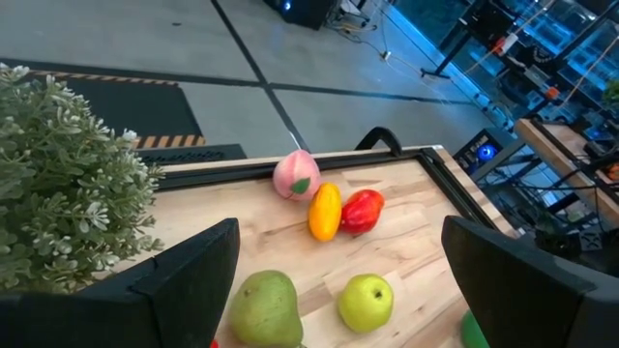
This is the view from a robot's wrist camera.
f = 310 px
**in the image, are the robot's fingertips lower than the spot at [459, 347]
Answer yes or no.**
No

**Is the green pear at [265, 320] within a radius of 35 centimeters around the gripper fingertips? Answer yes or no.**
Yes

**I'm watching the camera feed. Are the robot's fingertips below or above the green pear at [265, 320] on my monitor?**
Above

